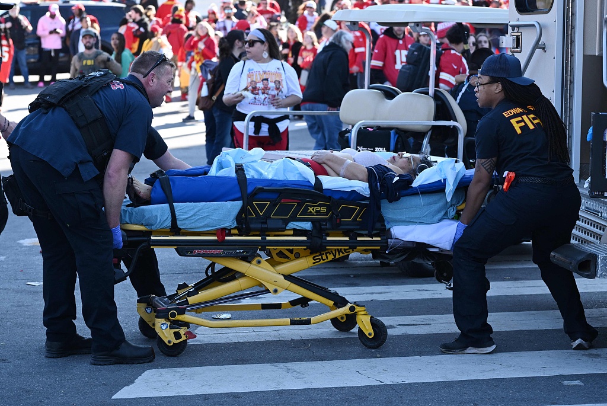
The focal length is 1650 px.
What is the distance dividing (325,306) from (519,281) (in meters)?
2.40

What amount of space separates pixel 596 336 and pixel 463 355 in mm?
1038

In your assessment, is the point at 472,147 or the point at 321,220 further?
the point at 472,147

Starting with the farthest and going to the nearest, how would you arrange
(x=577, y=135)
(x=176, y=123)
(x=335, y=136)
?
(x=176, y=123), (x=335, y=136), (x=577, y=135)

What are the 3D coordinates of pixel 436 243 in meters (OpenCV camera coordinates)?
(0.85, 0.26, 10.57)

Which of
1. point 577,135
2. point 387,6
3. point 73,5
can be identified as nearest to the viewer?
point 577,135

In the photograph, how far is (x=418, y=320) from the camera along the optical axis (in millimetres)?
12000

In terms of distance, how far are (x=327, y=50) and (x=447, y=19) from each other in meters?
4.87

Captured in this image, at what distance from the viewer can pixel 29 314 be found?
483 inches

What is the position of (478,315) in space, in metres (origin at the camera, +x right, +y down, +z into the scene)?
(1.08, 0.69, 10.19)

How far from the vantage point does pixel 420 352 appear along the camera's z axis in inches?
415

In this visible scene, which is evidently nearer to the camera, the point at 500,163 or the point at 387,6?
the point at 500,163

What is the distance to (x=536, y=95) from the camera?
10.2 metres

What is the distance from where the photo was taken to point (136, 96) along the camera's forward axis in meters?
9.77

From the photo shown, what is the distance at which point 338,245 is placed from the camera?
10367mm

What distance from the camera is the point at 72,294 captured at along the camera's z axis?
34.2 ft

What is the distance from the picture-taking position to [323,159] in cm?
1211

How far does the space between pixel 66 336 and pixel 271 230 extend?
57.1 inches

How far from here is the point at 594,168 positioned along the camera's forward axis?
9.75 meters

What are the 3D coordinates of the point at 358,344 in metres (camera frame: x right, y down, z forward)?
(0.36, 0.93, 10.86)

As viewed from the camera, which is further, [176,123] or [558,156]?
[176,123]

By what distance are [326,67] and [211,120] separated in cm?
215

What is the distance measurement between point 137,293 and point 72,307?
3.53 feet
